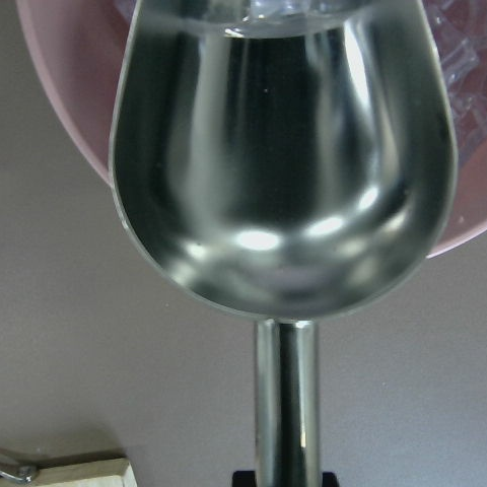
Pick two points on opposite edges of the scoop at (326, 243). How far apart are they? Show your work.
True size ≈ 8.4 cm
Edges: (135, 243), (432, 243)
Apparent size = 432 − 135 = 297 px
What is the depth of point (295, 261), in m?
0.141
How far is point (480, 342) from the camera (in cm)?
28.3
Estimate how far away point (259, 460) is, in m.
0.120
